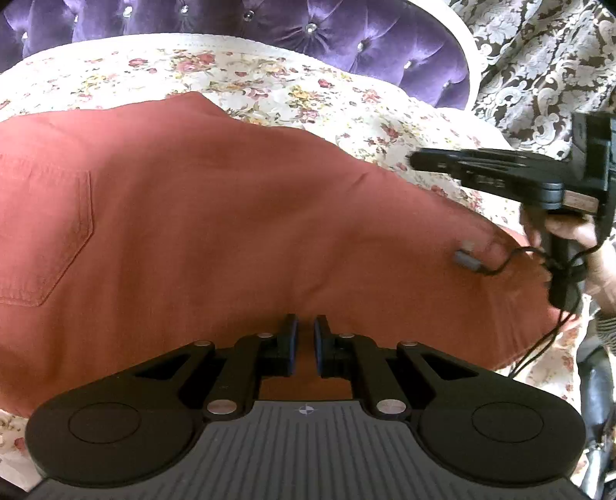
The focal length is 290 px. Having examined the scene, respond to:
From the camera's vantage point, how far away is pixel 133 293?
0.14m

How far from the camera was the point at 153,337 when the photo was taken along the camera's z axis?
13.2 cm

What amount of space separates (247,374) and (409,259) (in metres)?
0.16

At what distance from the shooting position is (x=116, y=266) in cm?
13.8

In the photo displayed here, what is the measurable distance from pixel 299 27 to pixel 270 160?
1.051 ft

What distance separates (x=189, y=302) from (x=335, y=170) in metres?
0.15

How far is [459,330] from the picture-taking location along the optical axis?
18.5 centimetres

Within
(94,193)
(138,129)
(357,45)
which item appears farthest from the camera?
(357,45)

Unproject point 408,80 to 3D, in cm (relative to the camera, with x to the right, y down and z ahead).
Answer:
(19.4, -33.5, 44.6)

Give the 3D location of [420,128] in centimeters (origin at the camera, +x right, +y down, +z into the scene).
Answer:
(17.5, -19.7, 38.2)

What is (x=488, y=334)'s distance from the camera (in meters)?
0.19

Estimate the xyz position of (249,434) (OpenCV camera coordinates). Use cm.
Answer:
(-1.2, 3.6, 5.1)

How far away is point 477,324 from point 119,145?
0.30m

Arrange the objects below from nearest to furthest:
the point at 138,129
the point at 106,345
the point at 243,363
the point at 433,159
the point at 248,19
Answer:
the point at 243,363 → the point at 106,345 → the point at 138,129 → the point at 433,159 → the point at 248,19

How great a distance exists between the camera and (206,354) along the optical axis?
8.5 cm

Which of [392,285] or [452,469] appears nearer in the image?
[452,469]

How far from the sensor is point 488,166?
171mm

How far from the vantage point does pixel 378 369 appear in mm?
76

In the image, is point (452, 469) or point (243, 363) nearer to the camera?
point (452, 469)

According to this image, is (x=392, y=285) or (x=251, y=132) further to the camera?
(x=251, y=132)

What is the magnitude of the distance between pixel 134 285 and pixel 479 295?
0.24m

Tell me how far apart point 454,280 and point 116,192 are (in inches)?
9.85

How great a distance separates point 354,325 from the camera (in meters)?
0.17
